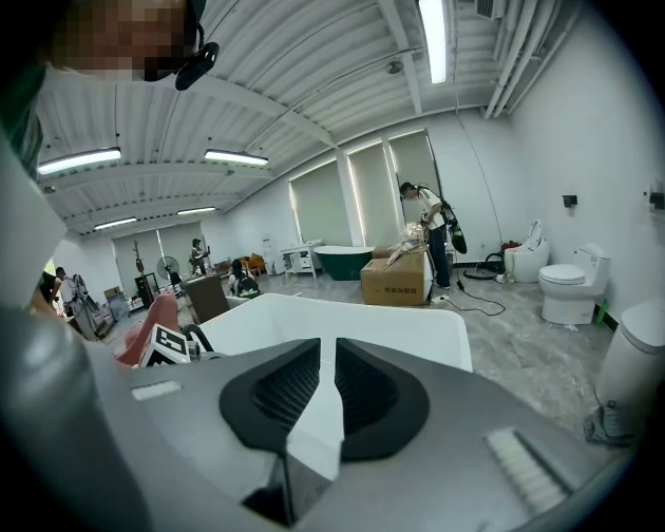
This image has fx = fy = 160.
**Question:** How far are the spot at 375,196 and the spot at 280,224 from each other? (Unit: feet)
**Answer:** approx. 9.0 feet

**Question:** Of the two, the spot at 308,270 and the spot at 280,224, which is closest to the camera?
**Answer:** the spot at 308,270

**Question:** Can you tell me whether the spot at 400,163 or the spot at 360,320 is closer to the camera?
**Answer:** the spot at 360,320

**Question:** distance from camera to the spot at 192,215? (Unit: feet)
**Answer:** approx. 13.6 feet

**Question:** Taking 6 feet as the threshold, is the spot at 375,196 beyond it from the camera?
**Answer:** yes

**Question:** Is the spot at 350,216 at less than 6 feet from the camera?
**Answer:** no

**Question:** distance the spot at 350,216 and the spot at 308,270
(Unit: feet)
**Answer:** approx. 5.1 feet

